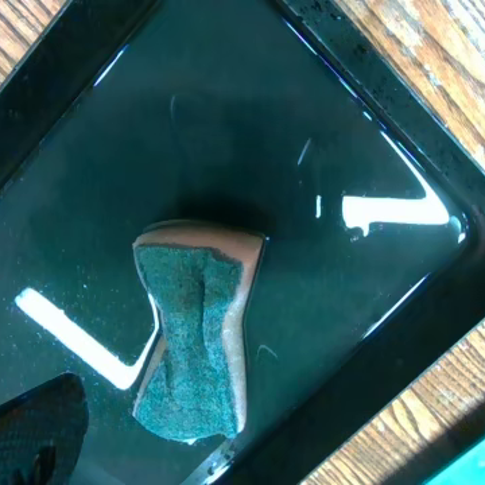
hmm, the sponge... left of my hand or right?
left
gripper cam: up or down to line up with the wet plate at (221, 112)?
up
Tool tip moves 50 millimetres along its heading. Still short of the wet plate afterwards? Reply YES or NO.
YES
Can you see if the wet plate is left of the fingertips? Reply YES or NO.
YES
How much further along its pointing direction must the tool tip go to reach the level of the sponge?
about 80 millimetres
